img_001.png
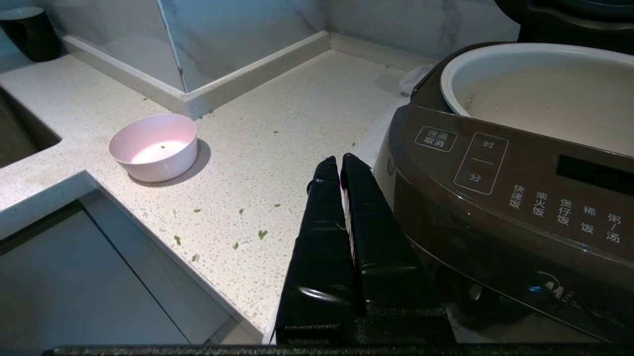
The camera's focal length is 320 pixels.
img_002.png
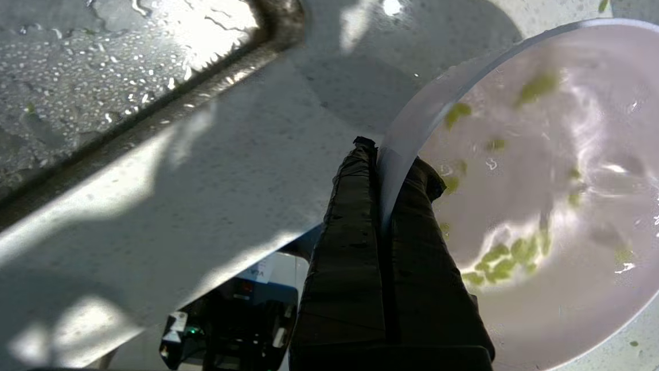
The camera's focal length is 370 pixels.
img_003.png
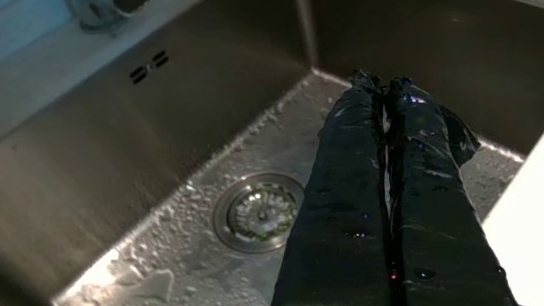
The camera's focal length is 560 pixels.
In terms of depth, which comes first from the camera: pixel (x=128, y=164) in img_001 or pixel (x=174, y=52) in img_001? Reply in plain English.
The closer one is pixel (x=128, y=164) in img_001.

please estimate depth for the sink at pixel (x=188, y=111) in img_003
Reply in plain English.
It's 69.4 cm away.

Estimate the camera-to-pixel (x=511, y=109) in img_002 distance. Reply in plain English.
I'd estimate 15.6 cm.

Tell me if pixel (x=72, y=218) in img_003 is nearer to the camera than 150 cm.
yes

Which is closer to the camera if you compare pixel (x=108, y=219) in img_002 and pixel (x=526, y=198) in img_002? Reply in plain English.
Pixel (x=526, y=198) in img_002, by the look of it.

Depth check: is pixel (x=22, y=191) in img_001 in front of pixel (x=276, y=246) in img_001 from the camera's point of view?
no

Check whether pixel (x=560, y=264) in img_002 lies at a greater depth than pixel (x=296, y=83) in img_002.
no

